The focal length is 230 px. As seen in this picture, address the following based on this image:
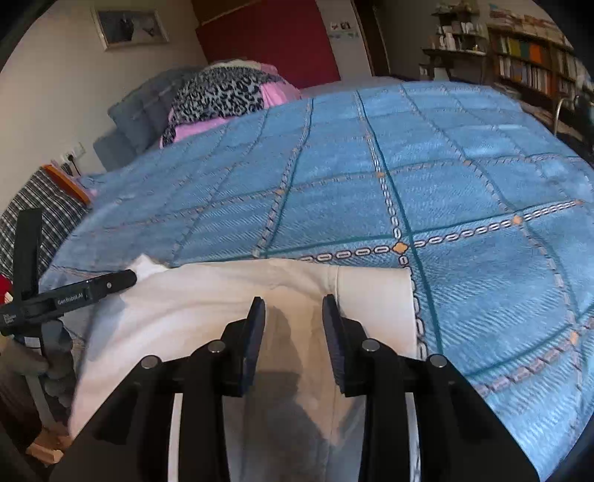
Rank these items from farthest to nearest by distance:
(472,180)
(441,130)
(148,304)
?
(441,130) → (472,180) → (148,304)

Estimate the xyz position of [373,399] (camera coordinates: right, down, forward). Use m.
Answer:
(0.022, 0.042, 0.049)

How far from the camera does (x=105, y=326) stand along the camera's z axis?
0.508 ft

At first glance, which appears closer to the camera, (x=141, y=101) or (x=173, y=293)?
(x=173, y=293)

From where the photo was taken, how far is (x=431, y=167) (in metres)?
0.240

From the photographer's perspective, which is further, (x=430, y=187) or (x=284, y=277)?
(x=430, y=187)

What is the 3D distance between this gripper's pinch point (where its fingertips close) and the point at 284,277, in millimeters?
23

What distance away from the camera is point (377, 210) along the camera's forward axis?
0.710 feet

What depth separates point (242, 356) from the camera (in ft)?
0.225

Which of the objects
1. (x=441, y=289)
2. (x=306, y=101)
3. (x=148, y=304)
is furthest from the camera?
(x=306, y=101)

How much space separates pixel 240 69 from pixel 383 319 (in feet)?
5.121

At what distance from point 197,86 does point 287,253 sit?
1.357m

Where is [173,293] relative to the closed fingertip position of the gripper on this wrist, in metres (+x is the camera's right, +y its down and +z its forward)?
(-0.098, 0.003, 0.033)

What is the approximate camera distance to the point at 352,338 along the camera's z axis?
0.258ft

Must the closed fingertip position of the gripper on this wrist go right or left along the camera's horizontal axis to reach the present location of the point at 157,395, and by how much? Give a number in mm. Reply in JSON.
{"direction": "left", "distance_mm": 41}

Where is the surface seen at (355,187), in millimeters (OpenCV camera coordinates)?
(73, -68, 257)

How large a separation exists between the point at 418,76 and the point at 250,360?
4.268 metres

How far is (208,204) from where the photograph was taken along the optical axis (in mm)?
339

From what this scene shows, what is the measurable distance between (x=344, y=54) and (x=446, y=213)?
383.9 cm

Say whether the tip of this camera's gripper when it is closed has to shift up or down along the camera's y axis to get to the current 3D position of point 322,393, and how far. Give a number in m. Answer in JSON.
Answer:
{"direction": "down", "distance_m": 0.038}

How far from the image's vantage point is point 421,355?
0.100 metres

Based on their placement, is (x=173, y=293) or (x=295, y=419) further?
(x=173, y=293)

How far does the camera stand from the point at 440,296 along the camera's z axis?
0.401 feet

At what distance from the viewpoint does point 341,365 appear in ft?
0.222

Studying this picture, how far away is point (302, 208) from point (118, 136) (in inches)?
62.23

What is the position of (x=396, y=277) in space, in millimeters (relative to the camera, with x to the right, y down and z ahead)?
(60, 19, 123)
